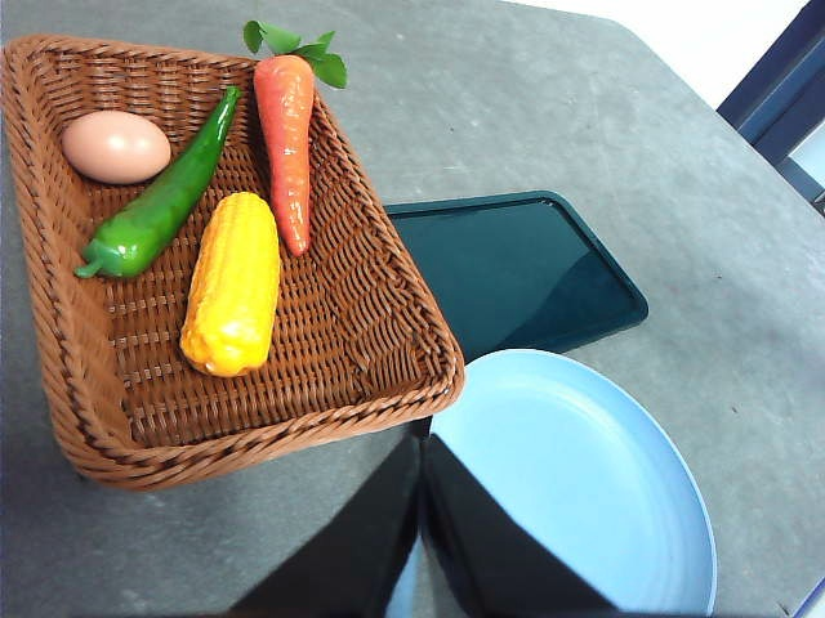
Give the depth of the plate at (x=579, y=489) relative to the camera.
A. 2292 millimetres
B. 1267 millimetres
C. 701 millimetres
D. 387 millimetres
Answer:
D. 387 millimetres
The plate at (x=579, y=489) and the brown wicker basket at (x=38, y=258): distance?
A. 172 millimetres
B. 335 millimetres
Answer:
B. 335 millimetres
What gripper opening do I need for the corn at (x=232, y=283)?
A. 23 millimetres
B. 46 millimetres
Answer:
B. 46 millimetres
Distance of the green pepper at (x=160, y=201) relative to the carrot at (x=288, y=129)?
A. 101 millimetres
B. 65 millimetres
C. 42 millimetres
Answer:
A. 101 millimetres
Camera distance of the brown wicker basket at (x=38, y=258)?
A. 433 millimetres
B. 267 millimetres
Answer:
B. 267 millimetres
Which of the carrot at (x=288, y=129) or the green pepper at (x=160, y=201) is the shorter distance from the camera?
A. the green pepper
B. the carrot
Answer:
A. the green pepper
distance from the corn at (x=232, y=283) to the peach-coloured egg at (x=115, y=146)?
A. 68 millimetres
B. 127 millimetres
Answer:
B. 127 millimetres
